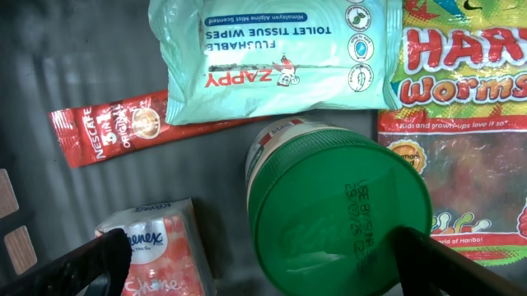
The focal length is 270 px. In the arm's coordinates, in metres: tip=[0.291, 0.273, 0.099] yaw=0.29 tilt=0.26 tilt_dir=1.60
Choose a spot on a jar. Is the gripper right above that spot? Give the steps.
Jar: pixel (338, 215)
Where the gripper would land: (261, 243)
Gap right in the picture ≈ 0.025 m
Gap up in the picture ≈ 0.013 m
Picture right, in the arm's axes = (cos(yaw), sin(yaw)) = (cos(0.29), sin(0.29)) = (0.958, 0.286)
Picture up, in the arm's axes = (-sin(yaw), cos(yaw)) = (-0.286, 0.958)
Move = gap right × picture right + gap up × picture up = 0.025 × (0.958, 0.286) + 0.013 × (-0.286, 0.958) = (0.020, 0.020) m
New position = tip + move = (0.291, 0.273) + (0.020, 0.020) = (0.311, 0.293) m
Distance to move = √(0.020² + 0.020²) = 0.028 m
Lined up (within 0.02 m)? 0.028 ≥ 0.02, so no
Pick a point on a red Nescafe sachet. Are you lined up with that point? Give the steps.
Red Nescafe sachet: pixel (108, 131)
Where the gripper would land: (261, 243)
Gap right in the picture ≈ -0.086 m
Gap up in the picture ≈ 0.031 m
Picture right, in the arm's axes = (cos(yaw), sin(yaw)) = (cos(0.29), sin(0.29)) = (0.958, 0.286)
Picture up, in the arm's axes = (-sin(yaw), cos(yaw)) = (-0.286, 0.958)
Move = gap right × picture right + gap up × picture up = -0.086 × (0.958, 0.286) + 0.031 × (-0.286, 0.958) = (-0.091, 0.005) m
New position = tip + move = (0.291, 0.273) + (-0.091, 0.005) = (0.200, 0.278) m
Distance to move = √((-0.091)² + 0.005²) = 0.091 m
Lined up (within 0.02 m)? 0.091 ≥ 0.02, so no
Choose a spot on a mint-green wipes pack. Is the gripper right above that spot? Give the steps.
Mint-green wipes pack: pixel (280, 57)
Where the gripper would land: (261, 243)
Gap right in the picture ≈ 0.013 m
Gap up in the picture ≈ 0.071 m
Picture right, in the arm's axes = (cos(yaw), sin(yaw)) = (cos(0.29), sin(0.29)) = (0.958, 0.286)
Picture up, in the arm's axes = (-sin(yaw), cos(yaw)) = (-0.286, 0.958)
Move = gap right × picture right + gap up × picture up = 0.013 × (0.958, 0.286) + 0.071 × (-0.286, 0.958) = (-0.008, 0.072) m
New position = tip + move = (0.291, 0.273) + (-0.008, 0.072) = (0.283, 0.345) m
Distance to move = √((-0.008)² + 0.072²) = 0.072 m
Lined up (within 0.02 m)? 0.072 ≥ 0.02, so no
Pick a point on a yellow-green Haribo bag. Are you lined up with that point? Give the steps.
Yellow-green Haribo bag: pixel (461, 98)
Where the gripper would land: (261, 243)
Gap right in the picture ≈ 0.115 m
Gap up in the picture ≈ 0.051 m
Picture right, in the arm's axes = (cos(yaw), sin(yaw)) = (cos(0.29), sin(0.29)) = (0.958, 0.286)
Picture up, in the arm's axes = (-sin(yaw), cos(yaw)) = (-0.286, 0.958)
Move = gap right × picture right + gap up × picture up = 0.115 × (0.958, 0.286) + 0.051 × (-0.286, 0.958) = (0.096, 0.082) m
New position = tip + move = (0.291, 0.273) + (0.096, 0.082) = (0.387, 0.355) m
Distance to move = √(0.096² + 0.082²) = 0.126 m
Lined up (within 0.02 m)? 0.126 ≥ 0.02, so no
